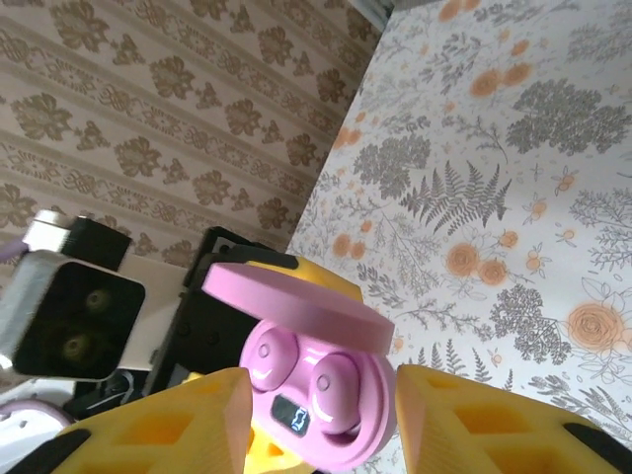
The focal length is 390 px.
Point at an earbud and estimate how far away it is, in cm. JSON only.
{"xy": [334, 384], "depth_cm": 10.8}
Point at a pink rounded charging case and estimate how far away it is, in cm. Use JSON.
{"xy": [314, 353], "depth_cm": 12.2}
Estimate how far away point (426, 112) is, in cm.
57.0
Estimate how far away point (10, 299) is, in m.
0.13
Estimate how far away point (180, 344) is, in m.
0.17
